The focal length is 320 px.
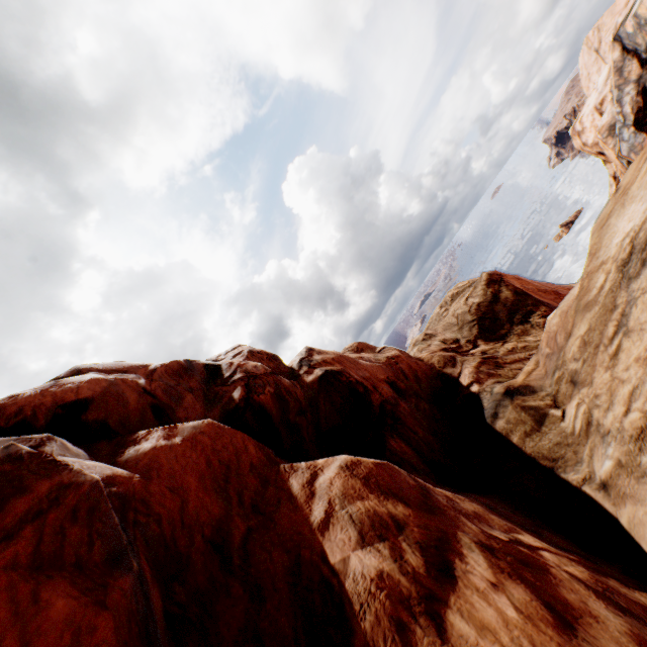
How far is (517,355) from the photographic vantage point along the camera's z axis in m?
13.5

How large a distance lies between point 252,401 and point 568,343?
8647 mm

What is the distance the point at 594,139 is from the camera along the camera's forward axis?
103 ft

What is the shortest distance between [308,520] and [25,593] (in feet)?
11.1

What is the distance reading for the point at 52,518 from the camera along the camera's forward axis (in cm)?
262

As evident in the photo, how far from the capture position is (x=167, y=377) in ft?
28.4

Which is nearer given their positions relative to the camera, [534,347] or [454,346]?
[534,347]

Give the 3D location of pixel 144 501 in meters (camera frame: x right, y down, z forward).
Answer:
(-2.29, 2.27, 4.12)

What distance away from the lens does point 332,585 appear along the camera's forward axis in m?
3.86

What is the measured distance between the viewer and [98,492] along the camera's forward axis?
3109mm

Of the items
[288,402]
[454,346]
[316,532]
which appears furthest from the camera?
[454,346]

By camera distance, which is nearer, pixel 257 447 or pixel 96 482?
pixel 96 482

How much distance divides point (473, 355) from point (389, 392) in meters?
5.65

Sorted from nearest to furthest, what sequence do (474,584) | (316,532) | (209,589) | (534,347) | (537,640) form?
(537,640) → (474,584) → (209,589) → (316,532) → (534,347)

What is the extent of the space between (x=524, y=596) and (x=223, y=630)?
10.8 ft

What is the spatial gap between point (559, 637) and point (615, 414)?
485 centimetres

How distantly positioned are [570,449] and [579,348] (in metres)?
2.45

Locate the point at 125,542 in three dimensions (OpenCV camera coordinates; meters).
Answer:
(-1.91, 2.12, 3.13)

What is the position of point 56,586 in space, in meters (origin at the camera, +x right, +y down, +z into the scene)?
(-1.90, 1.87, 2.30)

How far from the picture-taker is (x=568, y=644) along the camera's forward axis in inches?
118

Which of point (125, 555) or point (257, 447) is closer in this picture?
point (125, 555)

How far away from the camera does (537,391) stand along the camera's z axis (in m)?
9.54

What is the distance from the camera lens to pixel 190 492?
15.5 feet
